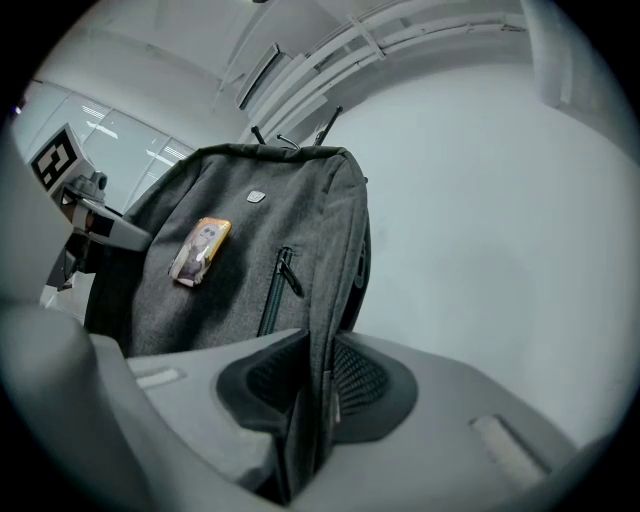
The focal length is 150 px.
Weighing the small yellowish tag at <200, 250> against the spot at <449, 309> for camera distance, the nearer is the small yellowish tag at <200, 250>.
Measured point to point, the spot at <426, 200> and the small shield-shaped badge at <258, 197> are 48 cm apart.
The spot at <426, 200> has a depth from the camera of 40 cm.
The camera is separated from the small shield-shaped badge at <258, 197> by 17 cm.
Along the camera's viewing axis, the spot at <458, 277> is 29 cm out.
